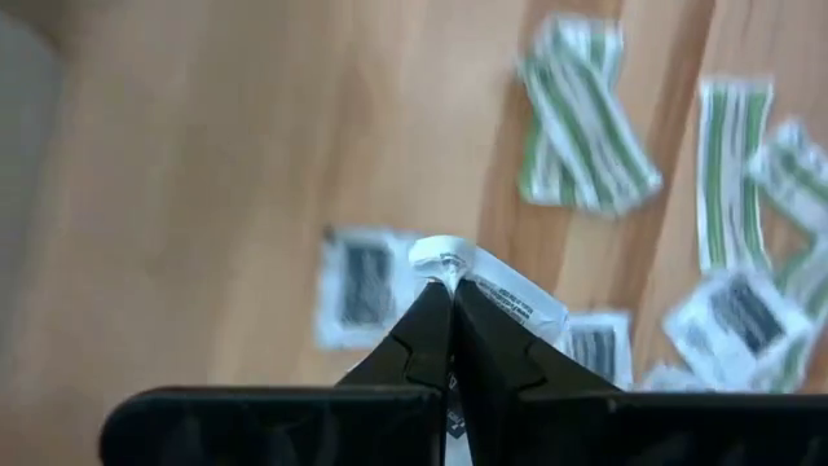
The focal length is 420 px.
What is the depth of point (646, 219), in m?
0.194
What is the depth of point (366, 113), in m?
0.181
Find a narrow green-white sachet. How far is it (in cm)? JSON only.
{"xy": [738, 101], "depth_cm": 19.4}
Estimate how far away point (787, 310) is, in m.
0.201
